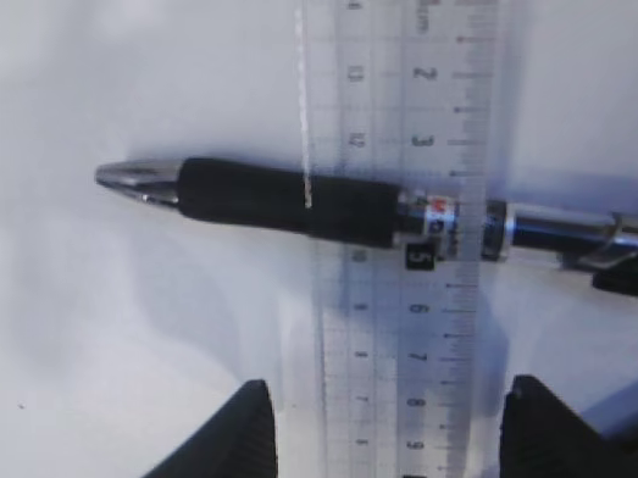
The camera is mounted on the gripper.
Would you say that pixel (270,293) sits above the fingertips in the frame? yes
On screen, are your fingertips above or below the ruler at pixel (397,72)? below
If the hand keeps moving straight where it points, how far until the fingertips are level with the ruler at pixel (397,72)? about 0.7 cm
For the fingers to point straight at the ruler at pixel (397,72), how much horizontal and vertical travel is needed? 0.3 cm to the right and 6.1 cm up
